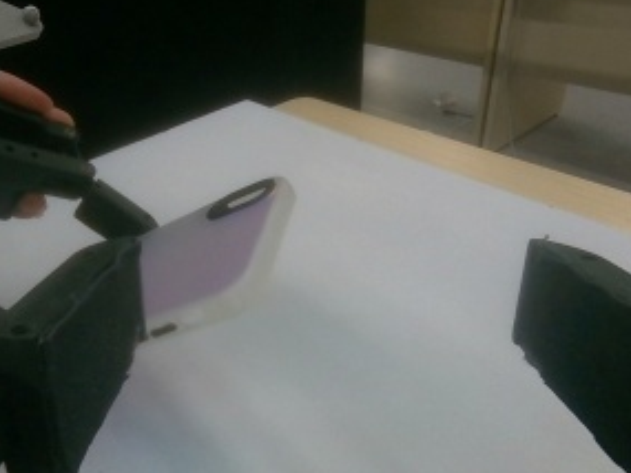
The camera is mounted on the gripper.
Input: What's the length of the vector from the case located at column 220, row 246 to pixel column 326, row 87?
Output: 141.9 cm
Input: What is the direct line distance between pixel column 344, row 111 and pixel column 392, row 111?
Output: 168.4 cm
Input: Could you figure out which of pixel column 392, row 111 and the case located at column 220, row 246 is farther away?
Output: pixel column 392, row 111
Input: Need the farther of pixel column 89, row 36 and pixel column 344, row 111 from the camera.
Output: pixel column 89, row 36
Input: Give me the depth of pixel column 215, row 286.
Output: 15.0 cm
